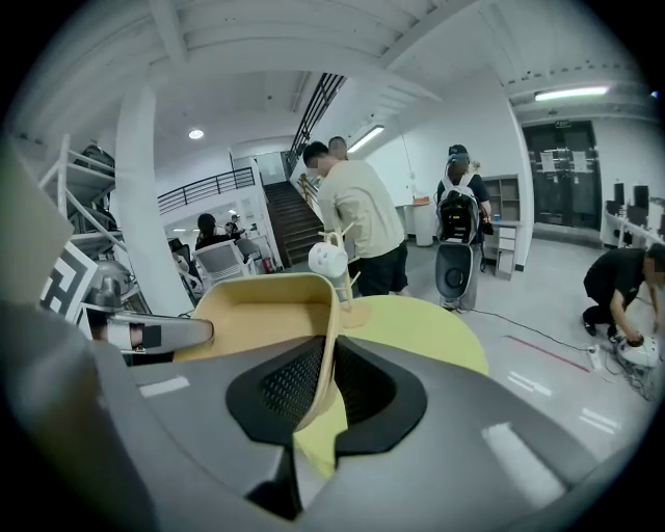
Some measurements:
In the actual world, the point at (469, 196) is how far from the point at (374, 129)? (Unit: centimetres) Reply in plain English.
About 238 centimeters.
In this picture, how far from the camera is the point at (455, 204)? (Unit: centimetres) Reply in plain English.
Looks like 95 centimeters.
Give me the depth of the point at (451, 133). (Unit: centimetres) Reply in plain English.
I'd say 163 centimeters.
Tell me whether the point at (469, 196) is closer to the camera than the point at (327, 120). Return a boolean.
true
